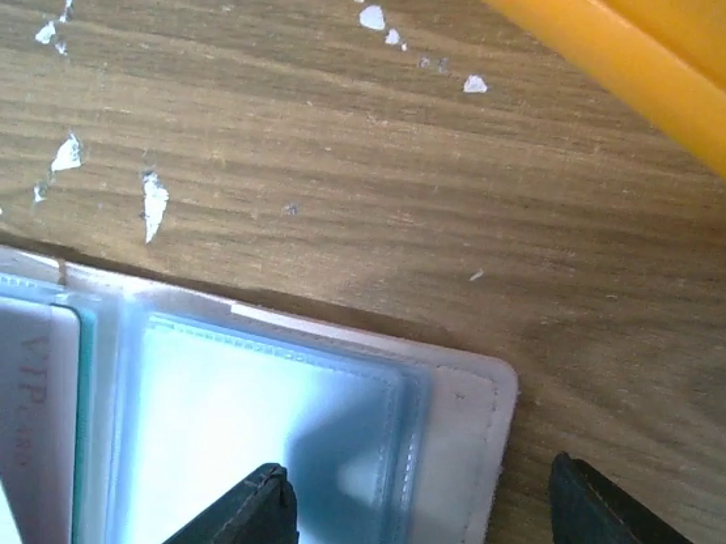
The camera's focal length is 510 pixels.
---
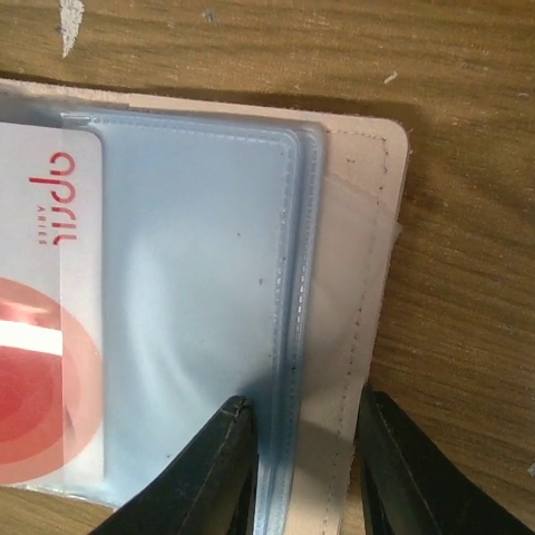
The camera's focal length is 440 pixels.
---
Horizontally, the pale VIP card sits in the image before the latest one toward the left.
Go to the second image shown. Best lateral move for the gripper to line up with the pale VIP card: left.
